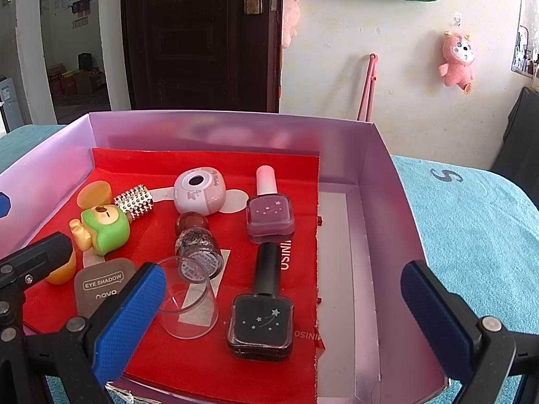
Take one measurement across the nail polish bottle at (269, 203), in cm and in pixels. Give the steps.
Physical size ≈ 3.3 cm
Opposite edges: (246, 205), (290, 202)
Size in the image = √((290 - 246)² + (205 - 202)²) = 44 px
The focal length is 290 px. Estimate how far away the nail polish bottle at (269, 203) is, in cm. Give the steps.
Depth = focal length · physical size / size in the image = 290 · 3.3 / 44 = 21.8 cm
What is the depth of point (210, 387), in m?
0.116
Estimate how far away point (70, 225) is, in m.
0.168
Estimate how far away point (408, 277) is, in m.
0.097
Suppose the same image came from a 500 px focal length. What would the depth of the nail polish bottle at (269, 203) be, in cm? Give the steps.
Depth = focal length · physical size / size in the image = 500 · 3.3 / 44 = 37.5 cm
